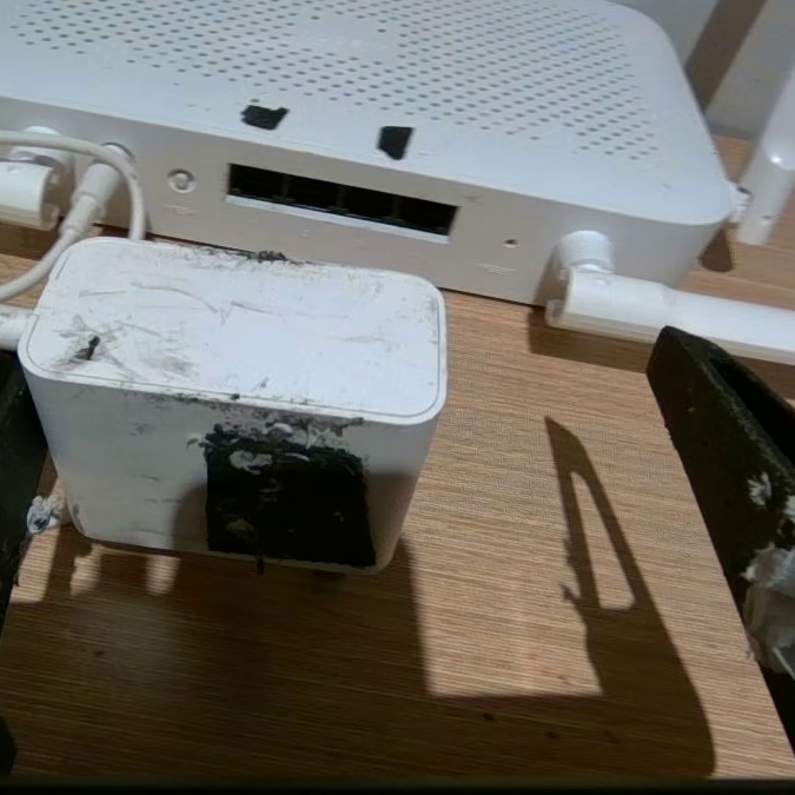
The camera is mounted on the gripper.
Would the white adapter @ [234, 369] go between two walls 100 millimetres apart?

Yes.

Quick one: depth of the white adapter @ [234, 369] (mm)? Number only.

92

